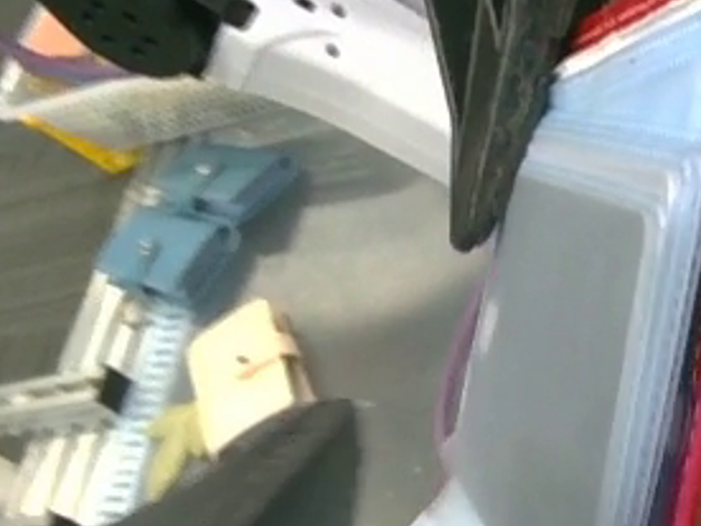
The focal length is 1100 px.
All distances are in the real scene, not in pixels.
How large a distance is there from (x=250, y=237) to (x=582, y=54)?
0.734 meters

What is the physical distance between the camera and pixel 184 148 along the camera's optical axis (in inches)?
39.26

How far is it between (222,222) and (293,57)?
0.429 metres

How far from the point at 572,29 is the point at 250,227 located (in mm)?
732

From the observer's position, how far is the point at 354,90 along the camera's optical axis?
47.2 cm

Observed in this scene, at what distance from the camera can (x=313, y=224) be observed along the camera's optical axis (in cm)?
86.9

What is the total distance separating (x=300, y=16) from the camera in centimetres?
46.8

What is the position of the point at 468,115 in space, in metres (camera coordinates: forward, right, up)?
(0.214, 0.023, 0.029)

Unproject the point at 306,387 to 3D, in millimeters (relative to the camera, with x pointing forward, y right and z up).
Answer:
(759, -26, -84)

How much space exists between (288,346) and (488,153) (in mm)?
590

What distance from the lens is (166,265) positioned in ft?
2.907

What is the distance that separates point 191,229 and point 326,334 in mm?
164

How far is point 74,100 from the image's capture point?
38.84 inches

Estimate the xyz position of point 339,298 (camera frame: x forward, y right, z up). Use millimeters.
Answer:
(804, -4, -26)

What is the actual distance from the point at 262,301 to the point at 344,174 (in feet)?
0.448

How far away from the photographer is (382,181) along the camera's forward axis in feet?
2.793

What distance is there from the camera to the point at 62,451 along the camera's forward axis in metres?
0.881

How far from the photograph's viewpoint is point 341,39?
1.544 feet
